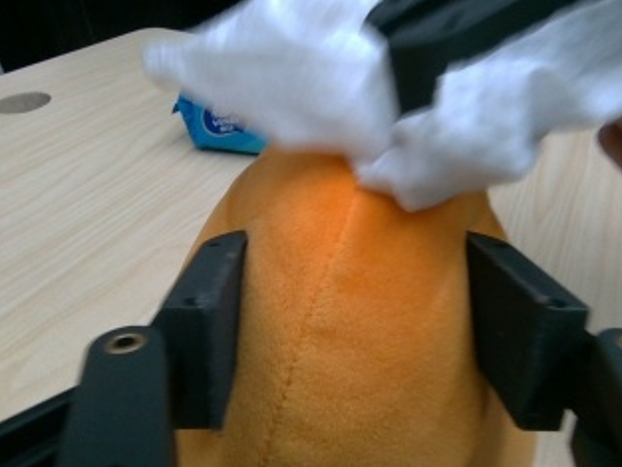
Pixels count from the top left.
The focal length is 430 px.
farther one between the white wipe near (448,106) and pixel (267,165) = pixel (267,165)
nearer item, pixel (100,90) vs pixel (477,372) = pixel (477,372)
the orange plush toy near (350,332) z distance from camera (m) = 0.08
